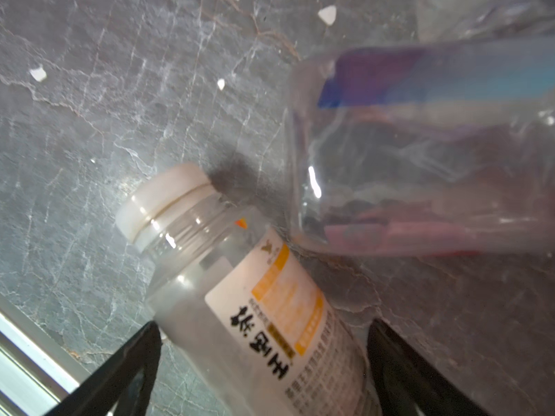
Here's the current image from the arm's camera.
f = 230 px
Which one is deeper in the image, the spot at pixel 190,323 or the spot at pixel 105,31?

the spot at pixel 105,31

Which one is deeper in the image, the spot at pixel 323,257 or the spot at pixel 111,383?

the spot at pixel 323,257

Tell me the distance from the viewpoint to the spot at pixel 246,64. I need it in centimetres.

about 12.0cm

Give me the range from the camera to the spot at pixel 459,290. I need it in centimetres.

about 13.5cm

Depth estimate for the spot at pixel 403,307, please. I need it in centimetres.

about 13.6cm

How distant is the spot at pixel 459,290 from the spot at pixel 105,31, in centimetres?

about 23.1cm

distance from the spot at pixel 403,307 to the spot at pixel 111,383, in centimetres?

about 13.6cm

